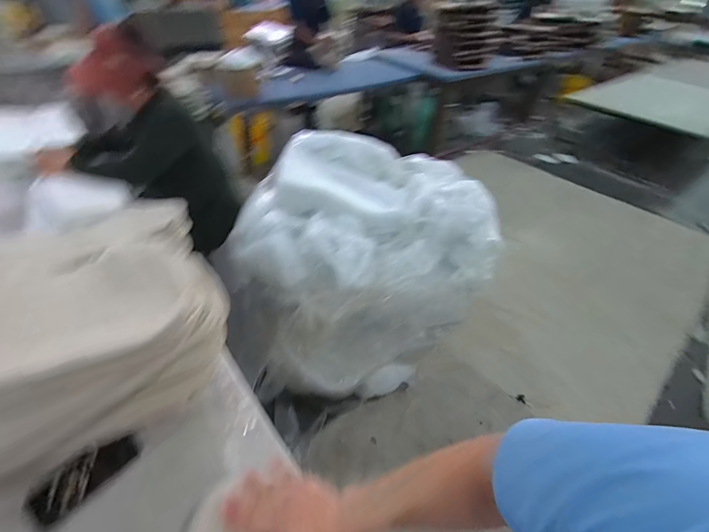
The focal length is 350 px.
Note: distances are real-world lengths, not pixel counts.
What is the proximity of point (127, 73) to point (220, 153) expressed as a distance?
57.36 inches

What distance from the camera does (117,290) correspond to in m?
0.674

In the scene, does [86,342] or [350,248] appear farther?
[350,248]

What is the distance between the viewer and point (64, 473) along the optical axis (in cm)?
60.6

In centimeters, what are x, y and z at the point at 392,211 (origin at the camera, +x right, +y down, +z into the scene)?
(15.0, -21.8, 138.9)

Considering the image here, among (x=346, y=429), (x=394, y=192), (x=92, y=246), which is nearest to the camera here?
(x=92, y=246)

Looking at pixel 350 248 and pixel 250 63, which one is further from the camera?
pixel 250 63

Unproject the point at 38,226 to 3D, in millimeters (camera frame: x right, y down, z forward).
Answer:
(-1037, -130, 1140)

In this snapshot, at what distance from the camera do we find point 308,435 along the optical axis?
1400mm

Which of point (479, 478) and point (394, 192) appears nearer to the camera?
point (479, 478)

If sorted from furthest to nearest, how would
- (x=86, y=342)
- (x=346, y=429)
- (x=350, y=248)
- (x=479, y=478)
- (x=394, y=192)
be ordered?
(x=394, y=192) → (x=346, y=429) → (x=350, y=248) → (x=86, y=342) → (x=479, y=478)

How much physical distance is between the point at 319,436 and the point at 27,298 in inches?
41.95

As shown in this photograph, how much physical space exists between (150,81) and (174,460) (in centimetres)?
129.8

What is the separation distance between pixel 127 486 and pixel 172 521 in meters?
0.109

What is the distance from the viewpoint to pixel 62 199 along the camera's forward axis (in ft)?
3.944

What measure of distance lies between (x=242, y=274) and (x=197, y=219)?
18.23 inches

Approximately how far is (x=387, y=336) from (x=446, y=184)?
0.674m

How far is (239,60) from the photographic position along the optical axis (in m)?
2.243

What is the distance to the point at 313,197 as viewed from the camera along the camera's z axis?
55.25 inches

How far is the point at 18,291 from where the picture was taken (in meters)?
0.670

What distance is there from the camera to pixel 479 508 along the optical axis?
1.333 feet

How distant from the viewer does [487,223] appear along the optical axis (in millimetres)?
1389

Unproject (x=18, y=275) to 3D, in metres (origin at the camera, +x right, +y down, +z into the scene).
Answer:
(-0.702, 0.020, 0.727)
